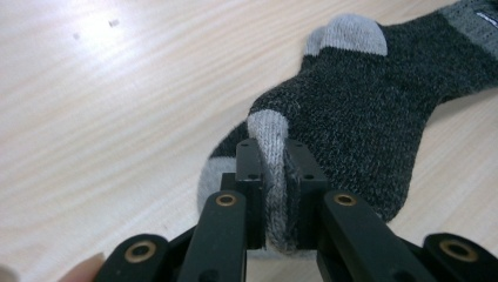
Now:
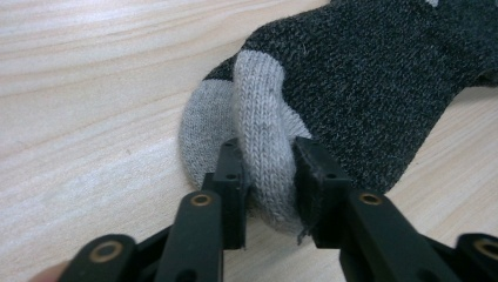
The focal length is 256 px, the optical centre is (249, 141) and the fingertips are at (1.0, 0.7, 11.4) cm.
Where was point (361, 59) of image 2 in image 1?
[335, 112]
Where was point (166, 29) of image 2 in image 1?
[177, 127]
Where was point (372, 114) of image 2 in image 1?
[358, 149]
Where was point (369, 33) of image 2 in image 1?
[337, 89]
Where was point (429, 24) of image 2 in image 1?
[384, 70]
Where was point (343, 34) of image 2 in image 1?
[317, 94]
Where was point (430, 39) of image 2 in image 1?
[389, 82]
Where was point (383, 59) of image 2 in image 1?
[354, 107]
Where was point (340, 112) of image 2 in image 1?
[331, 153]
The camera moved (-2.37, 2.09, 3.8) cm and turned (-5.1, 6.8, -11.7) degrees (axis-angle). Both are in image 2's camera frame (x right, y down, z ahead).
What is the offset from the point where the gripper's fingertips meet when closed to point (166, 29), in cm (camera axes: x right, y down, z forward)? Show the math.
In image 1: (177, 127)
Lens distortion: small
With the camera's turn undone = (177, 127) rotated by (5.1, -6.8, 11.7) degrees = (149, 85)
Shift in y = 85 - 29 = 56 px
Pixels from centre = 85 - 141 = -56 px
Depth = (focal length * move down - pixels from centre * move ahead) / shift = (256 * 2.09 - (-56) * 3.8) / 56 = (535.04 - (-212.8)) / 56 = 747.84 / 56 = 13.4 cm
Right of the camera = (x - centre x) * depth / focal length = (166 - 249) * 13.4 / 256 = -4.3 cm
Down from the camera = (y - centre y) * depth / focal length = (29 - 141) * 13.4 / 256 = -5.9 cm
Offset = (right, down, depth) - fingertips = (-4.3, -5.9, 13.4) - (1.0, 0.7, 11.4) = (-5.3, -6.6, 2.0) cm
Between the fingers? no
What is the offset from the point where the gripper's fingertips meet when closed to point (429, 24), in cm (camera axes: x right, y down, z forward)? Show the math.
In image 1: (384, 70)
Lens distortion: small
With the camera's turn undone = (384, 70) rotated by (5.1, -6.8, 11.7) degrees = (363, 75)
Shift in x = 363 - 429 = -66 px
Pixels from centre = 363 - 249 = 114 px
Depth = (focal length * move right - pixels from centre * move ahead) / shift = (256 * (-2.37) - 114 * 3.8) / (-66) = (-606.72 - 433.2) / (-66) = -1039.92 / (-66) = 15.8 cm
Right of the camera ~ 11.3 cm
Down from the camera ~ -7.3 cm
Offset = (right, down, depth) - fingertips = (11.3, -7.3, 15.8) - (1.0, 0.7, 11.4) = (10.3, -8.0, 4.4) cm
Between the fingers? no
